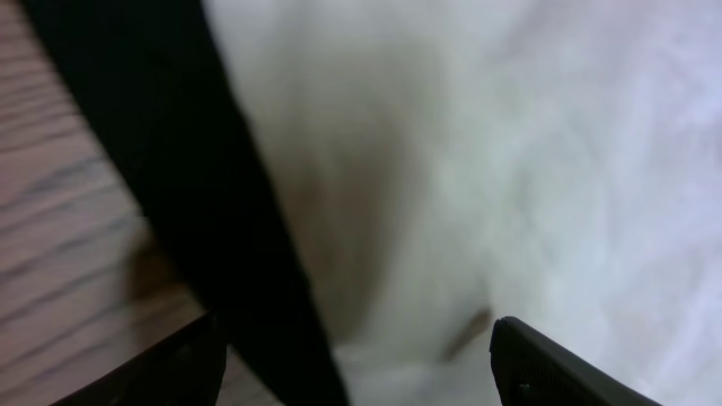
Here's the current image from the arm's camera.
(1) In a straight line, how far is the black garment at pixel column 129, row 46 from the fingertips?
Solution: 0.106 m
